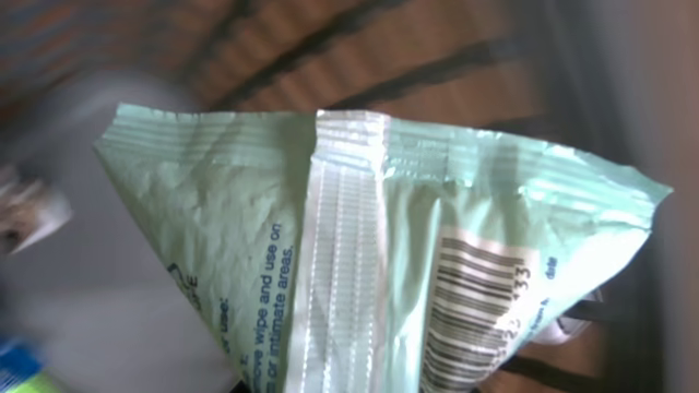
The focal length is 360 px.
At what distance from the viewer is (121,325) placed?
22.2 cm

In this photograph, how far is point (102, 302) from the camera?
21.6cm

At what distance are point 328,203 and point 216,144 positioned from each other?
37 millimetres

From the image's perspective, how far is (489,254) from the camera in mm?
71

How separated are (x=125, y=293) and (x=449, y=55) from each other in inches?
9.15

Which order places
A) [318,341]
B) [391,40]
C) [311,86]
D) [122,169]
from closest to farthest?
[318,341], [122,169], [391,40], [311,86]

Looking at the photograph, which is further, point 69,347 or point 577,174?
point 69,347

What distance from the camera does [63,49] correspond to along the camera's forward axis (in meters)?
0.164

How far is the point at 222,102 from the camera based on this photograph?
246 millimetres

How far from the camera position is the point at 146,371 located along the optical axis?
0.757ft

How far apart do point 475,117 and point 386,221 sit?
0.106m

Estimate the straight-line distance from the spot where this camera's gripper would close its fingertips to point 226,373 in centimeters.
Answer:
21.3

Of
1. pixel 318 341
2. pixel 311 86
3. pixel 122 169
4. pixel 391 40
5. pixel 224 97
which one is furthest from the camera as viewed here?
pixel 224 97

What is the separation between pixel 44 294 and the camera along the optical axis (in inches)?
7.80

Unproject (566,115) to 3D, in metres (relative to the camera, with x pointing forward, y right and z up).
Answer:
(0.137, 0.084, 0.032)

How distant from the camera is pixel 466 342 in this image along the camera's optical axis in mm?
67

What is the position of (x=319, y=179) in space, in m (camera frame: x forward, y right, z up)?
(0.079, -0.007, 0.004)

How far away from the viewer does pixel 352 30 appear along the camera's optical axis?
0.533 feet

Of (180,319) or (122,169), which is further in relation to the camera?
(180,319)

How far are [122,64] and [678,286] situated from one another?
0.986ft

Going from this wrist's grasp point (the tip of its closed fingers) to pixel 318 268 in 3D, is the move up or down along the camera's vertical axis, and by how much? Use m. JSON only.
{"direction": "up", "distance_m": 0.020}

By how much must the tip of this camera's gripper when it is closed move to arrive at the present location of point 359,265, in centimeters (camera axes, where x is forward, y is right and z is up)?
(-2.4, 0.3, 2.0)

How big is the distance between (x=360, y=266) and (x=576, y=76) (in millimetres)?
113

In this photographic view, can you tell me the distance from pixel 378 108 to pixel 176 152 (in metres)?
0.121

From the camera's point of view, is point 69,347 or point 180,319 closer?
point 69,347

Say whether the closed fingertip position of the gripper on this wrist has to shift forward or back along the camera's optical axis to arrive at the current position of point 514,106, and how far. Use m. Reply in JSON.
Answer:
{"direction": "forward", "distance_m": 0.051}

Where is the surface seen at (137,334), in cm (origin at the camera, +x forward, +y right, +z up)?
(22.8, -13.8, -8.9)
